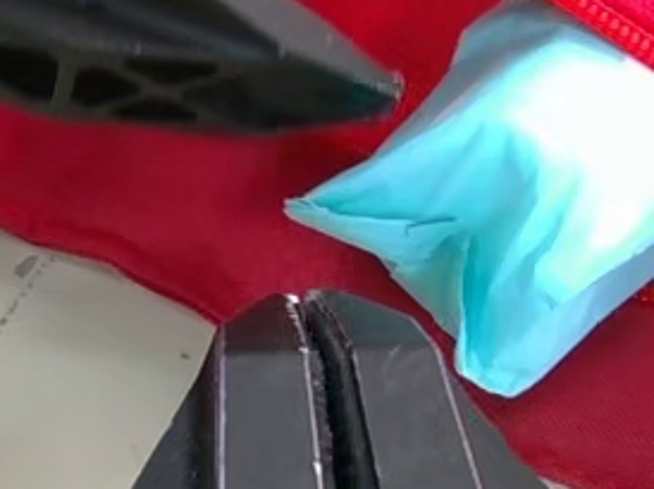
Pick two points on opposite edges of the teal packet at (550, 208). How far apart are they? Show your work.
Actual span ≈ 3.7 cm
Opposite edges: (436, 90), (633, 294)
Apparent span = √((633 − 436)² + (294 − 90)²) = 284 px
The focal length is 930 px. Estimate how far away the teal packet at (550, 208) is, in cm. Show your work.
Distance = focal length × actual span / apparent span = 930 × 3.7 / 284 = 12.1 cm
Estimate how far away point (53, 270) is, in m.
0.14
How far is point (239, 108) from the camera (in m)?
0.12
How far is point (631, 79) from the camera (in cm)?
12.0
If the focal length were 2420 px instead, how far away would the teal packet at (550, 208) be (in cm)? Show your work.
Distance = focal length × actual span / apparent span = 2420 × 3.7 / 284 = 31.5 cm
